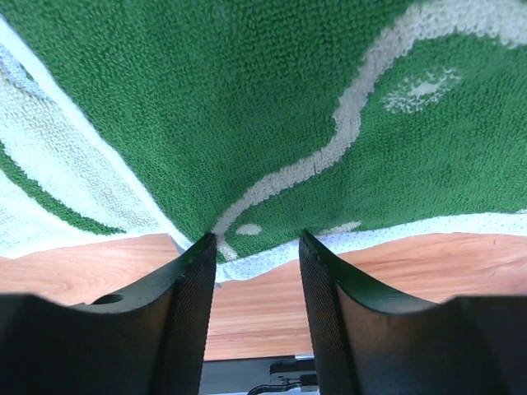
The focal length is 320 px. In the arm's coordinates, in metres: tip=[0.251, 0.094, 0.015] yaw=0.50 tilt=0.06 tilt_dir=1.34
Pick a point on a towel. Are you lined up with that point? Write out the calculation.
Towel: at (361, 123)
Where the gripper would land: (257, 239)
Gap right in the image ≈ 0.035 m
Gap up in the image ≈ 0.063 m
Image right, in the arm's axes = (cos(yaw), sin(yaw)) = (cos(0.50), sin(0.50)) = (0.878, 0.479)
Image up, in the arm's axes = (-sin(yaw), cos(yaw)) = (-0.479, 0.878)
Move = gap right * image right + gap up * image up = 0.035 * (0.878, 0.479) + 0.063 * (-0.479, 0.878) = (0.001, 0.072) m
Goal = tip + move = (0.251, 0.094) + (0.001, 0.072) = (0.252, 0.166) m
Length of the move = sqrt(0.001^2 + 0.072^2) = 0.072 m
Lined up (within 0.02 m)? 0.072 >= 0.02, so no
